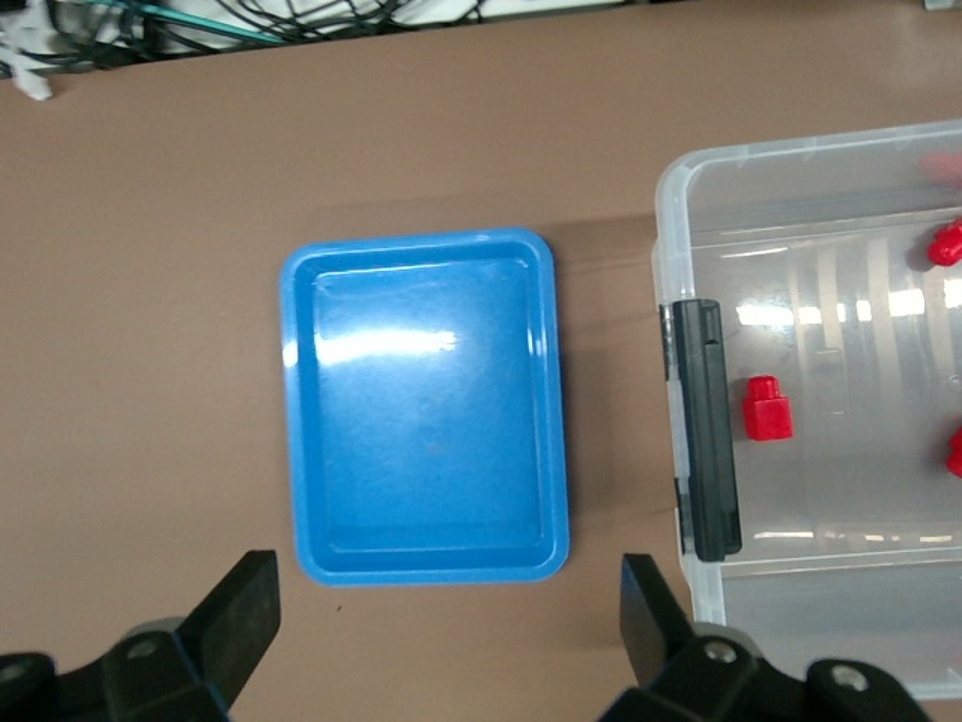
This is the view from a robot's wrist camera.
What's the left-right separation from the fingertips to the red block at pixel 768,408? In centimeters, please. Roughly 26.4 centimeters right.
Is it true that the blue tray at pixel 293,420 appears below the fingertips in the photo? No.
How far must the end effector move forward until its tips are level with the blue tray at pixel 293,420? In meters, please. Estimated 0.402 meters.
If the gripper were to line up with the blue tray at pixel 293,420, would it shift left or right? My answer: left.
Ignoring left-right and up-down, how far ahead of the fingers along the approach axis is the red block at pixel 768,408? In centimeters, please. Approx. 35.8 centimeters.
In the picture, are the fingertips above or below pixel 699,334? In the picture, the fingertips are below pixel 699,334.
